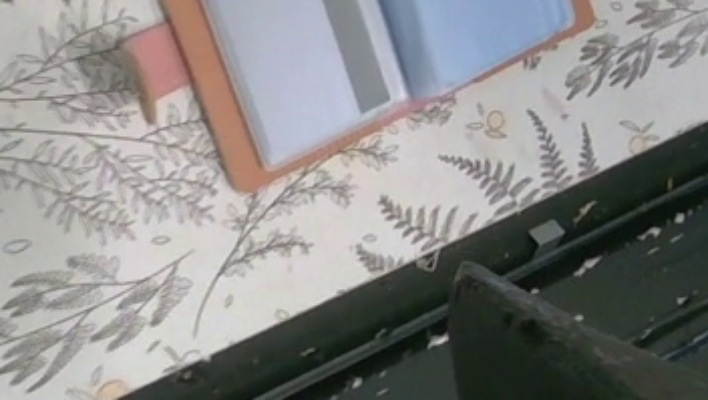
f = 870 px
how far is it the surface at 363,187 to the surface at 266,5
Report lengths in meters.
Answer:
0.077 m
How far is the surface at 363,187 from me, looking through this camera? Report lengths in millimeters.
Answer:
318 mm
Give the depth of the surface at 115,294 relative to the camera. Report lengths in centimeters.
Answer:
27.7 cm
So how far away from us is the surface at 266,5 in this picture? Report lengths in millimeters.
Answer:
280 mm
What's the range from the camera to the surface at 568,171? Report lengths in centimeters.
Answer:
36.4 cm
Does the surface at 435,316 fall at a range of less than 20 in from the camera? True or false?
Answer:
True
